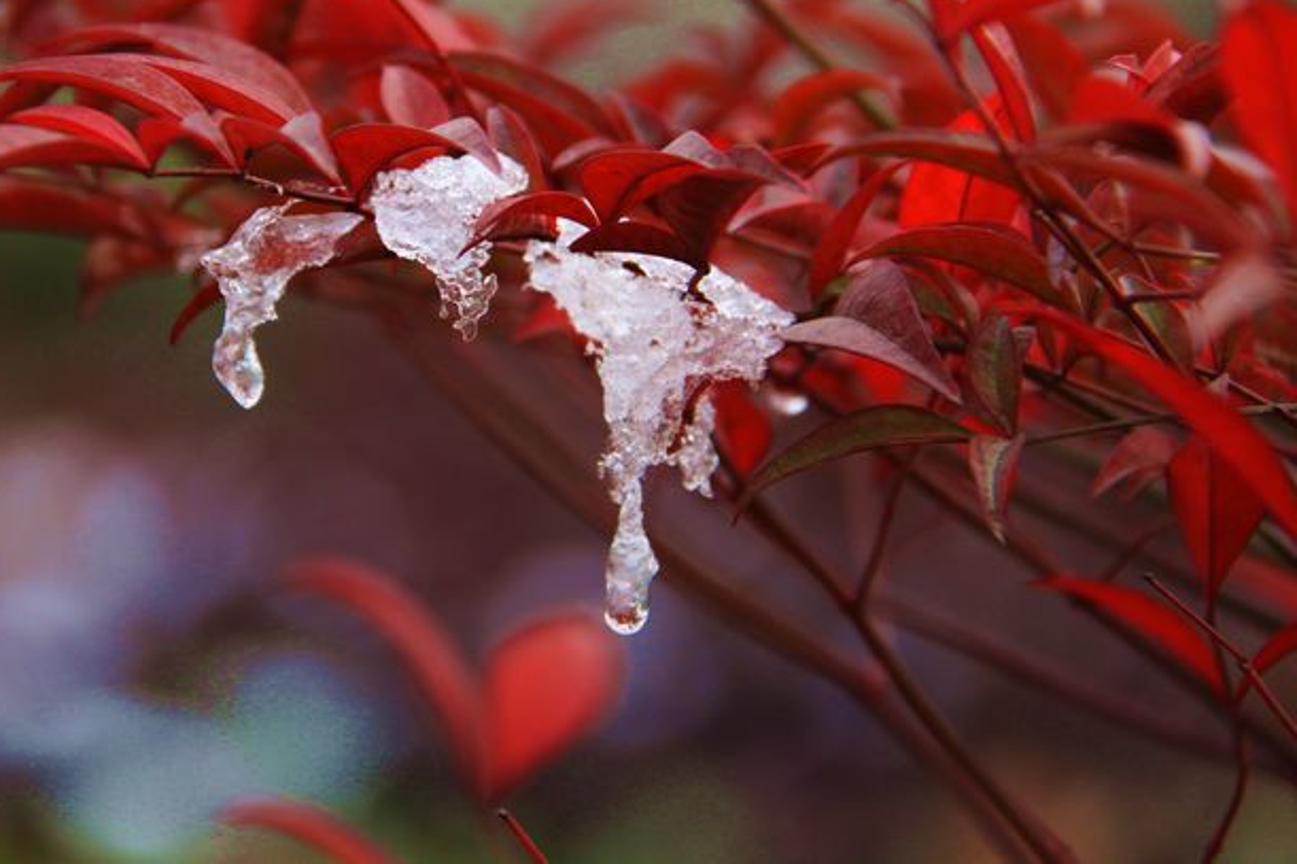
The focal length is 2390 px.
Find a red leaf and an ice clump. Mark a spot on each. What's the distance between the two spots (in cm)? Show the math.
Red leaf: at (189, 49), depth ≈ 36.2 cm
Ice clump: at (652, 378), depth ≈ 35.3 cm
Gap across the image ≈ 8.5 cm
Depth gap = 36.2 - 35.3 = 0.9 cm
Distance = sqrt(gap across the image^2 + depth gap^2) = sqrt(8.5^2 + 0.9^2) = 8.5 cm
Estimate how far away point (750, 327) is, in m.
0.35
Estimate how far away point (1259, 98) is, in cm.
29.2
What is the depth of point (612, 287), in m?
0.36
